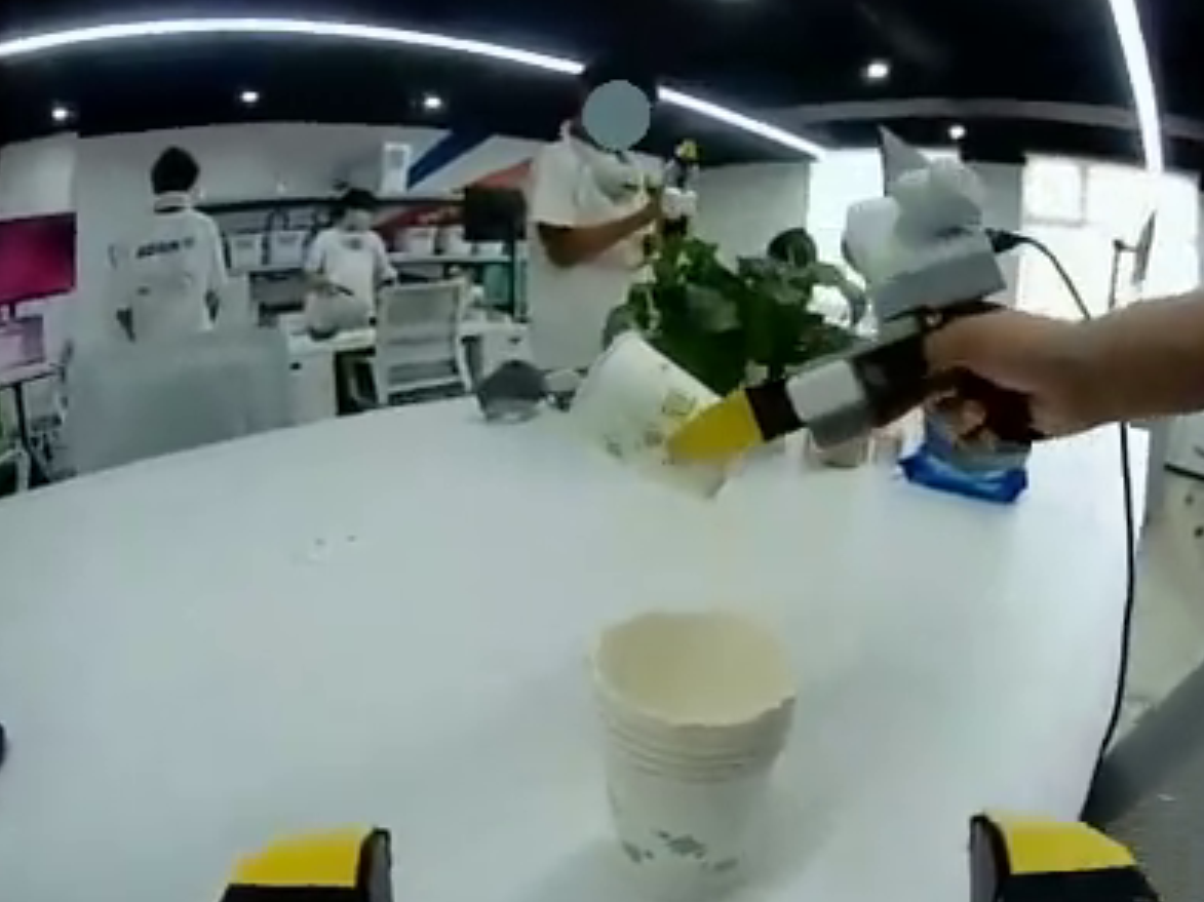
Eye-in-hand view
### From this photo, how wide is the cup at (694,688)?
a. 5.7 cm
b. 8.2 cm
a.

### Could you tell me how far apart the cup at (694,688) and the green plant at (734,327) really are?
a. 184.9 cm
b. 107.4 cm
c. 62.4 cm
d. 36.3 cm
c.

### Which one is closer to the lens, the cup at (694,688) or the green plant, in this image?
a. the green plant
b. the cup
b.

